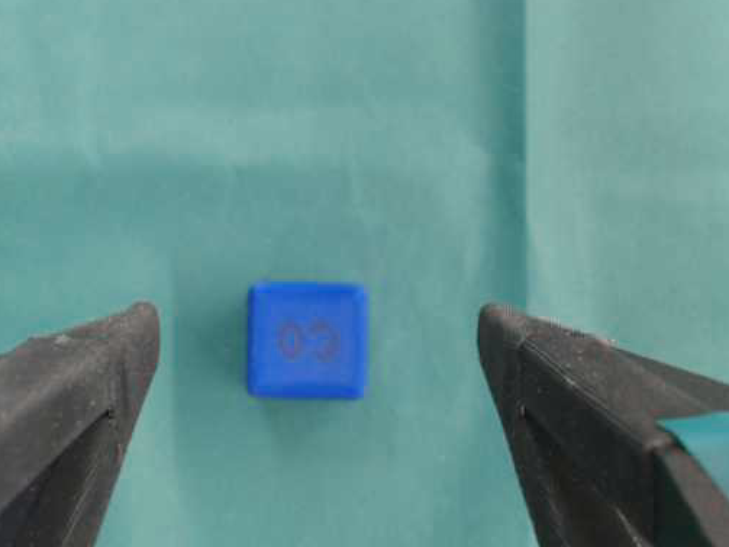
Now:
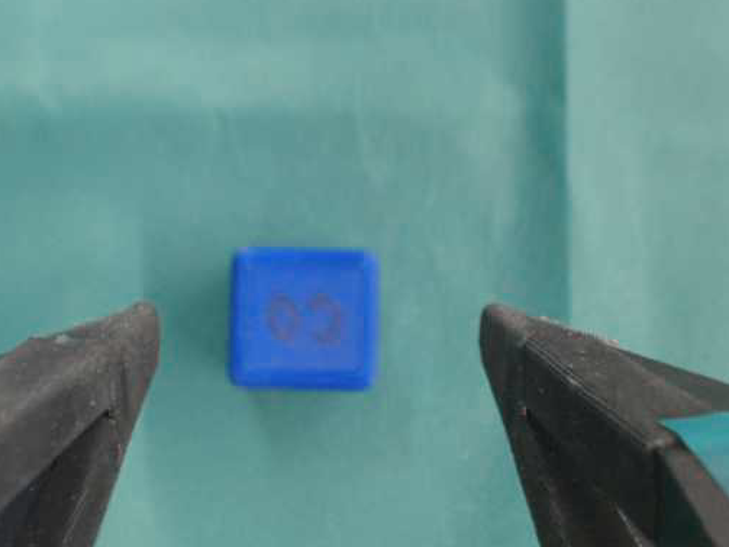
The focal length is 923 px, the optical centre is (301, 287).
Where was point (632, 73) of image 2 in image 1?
[582, 136]
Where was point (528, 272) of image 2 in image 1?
[495, 302]
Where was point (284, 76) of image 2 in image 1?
[290, 138]
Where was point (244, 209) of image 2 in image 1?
[256, 249]
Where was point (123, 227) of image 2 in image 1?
[155, 264]
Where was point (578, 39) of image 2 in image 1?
[537, 108]
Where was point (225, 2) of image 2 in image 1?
[240, 76]
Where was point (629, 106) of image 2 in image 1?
[579, 163]
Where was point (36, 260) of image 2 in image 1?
[81, 292]
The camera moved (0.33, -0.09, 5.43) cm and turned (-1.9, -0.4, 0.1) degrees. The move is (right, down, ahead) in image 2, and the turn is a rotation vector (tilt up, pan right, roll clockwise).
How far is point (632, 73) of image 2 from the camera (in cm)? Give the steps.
Same point in image 1: (582, 136)
Lens distortion: small
Corrected for the turn = (582, 136) rotated by (1.9, 0.4, -0.1) degrees = (590, 104)
Shift in x = 590 - 632 = -42 px
Pixels from centre = 590 - 301 = 289 px
Depth = (focal length × move right - pixels from centre × move ahead) / shift = (923 × 0.33 - 289 × 5.43) / (-42) = (304.59 - 1569.27) / (-42) = -1264.68 / (-42) = 30.1 cm
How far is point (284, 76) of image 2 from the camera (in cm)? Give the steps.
Same point in image 1: (290, 138)
Lens distortion: small
Corrected for the turn = (290, 138) rotated by (1.9, 0.4, -0.1) degrees = (296, 106)
Shift in y = 106 - 76 = 30 px
Pixels from centre = 106 - 287 = -181 px
Depth = (focal length × move down - pixels from centre × move ahead) / shift = (923 × (-0.09) - (-181) × 5.43) / 30 = (-83.07 - (-982.83)) / 30 = 899.76 / 30 = 30.0 cm
